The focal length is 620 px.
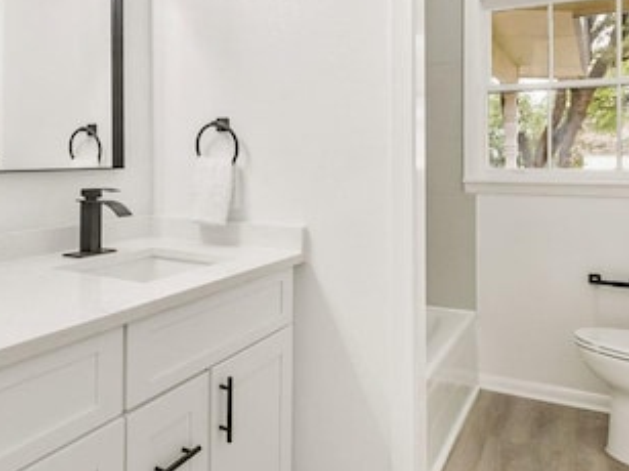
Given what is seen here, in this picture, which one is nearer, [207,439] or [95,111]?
[207,439]

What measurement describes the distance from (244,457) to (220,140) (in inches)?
36.4

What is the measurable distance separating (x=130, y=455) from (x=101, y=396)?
0.52 feet

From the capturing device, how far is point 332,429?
1893mm

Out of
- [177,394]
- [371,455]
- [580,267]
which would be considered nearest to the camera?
[177,394]

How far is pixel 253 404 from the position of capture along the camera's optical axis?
1644mm

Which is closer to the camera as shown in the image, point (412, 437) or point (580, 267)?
point (412, 437)

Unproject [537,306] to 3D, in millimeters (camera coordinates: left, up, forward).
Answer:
(-1022, -314, 3297)

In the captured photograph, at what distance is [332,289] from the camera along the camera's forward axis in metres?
1.86

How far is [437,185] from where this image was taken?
341 cm

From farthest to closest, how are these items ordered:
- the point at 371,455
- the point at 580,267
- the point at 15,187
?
the point at 580,267 > the point at 371,455 > the point at 15,187

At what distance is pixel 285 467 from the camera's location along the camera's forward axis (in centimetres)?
185

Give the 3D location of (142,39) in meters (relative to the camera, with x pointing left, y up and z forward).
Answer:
(0.58, 0.66, 1.98)

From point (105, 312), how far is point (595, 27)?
2.91 metres

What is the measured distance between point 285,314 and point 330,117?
1.89 feet

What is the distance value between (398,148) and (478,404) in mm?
1917

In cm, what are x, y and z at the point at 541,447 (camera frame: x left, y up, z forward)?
(-87, -83, 284)

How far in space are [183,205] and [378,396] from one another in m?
0.82

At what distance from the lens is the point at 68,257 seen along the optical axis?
1.63 meters

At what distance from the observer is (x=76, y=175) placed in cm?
178

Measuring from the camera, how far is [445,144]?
335 centimetres

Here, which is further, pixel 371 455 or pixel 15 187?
pixel 371 455

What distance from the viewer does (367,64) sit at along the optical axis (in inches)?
68.2
